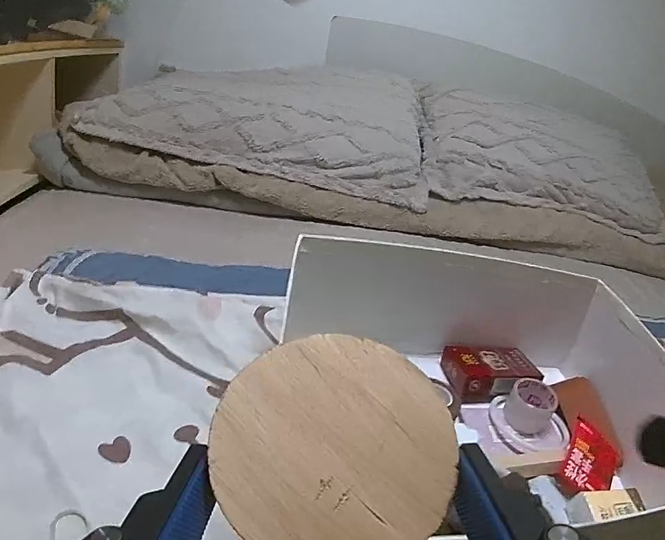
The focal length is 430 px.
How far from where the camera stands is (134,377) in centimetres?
32.6

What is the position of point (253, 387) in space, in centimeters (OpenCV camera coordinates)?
(-2.0, 3.0, 10.5)

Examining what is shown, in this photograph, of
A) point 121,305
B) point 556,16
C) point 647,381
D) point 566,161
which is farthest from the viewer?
point 556,16

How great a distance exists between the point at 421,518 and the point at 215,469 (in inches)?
2.05

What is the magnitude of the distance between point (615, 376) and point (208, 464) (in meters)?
0.379

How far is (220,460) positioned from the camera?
0.308 ft

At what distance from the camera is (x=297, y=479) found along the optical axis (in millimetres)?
93

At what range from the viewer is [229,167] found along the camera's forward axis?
2.393 ft

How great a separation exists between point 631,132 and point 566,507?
4.258 feet

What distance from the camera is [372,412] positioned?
0.103 m

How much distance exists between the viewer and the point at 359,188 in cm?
75.4

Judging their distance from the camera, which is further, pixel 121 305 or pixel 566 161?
pixel 566 161

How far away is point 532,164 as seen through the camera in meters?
0.814

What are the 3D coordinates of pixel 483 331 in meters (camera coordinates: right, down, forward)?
(0.147, 0.057, 0.397)

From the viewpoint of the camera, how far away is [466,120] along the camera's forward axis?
845mm

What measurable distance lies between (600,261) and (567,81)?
0.581m

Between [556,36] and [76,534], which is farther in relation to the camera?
[556,36]

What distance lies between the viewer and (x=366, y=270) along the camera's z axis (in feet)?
1.197

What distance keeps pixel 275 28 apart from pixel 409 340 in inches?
36.85

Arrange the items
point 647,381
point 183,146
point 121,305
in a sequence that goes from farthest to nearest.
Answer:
point 183,146 → point 121,305 → point 647,381

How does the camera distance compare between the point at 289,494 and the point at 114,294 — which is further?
the point at 114,294

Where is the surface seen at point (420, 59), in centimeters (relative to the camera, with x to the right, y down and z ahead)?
(22.5, -56.0, 101.6)

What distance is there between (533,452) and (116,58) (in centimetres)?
125.4
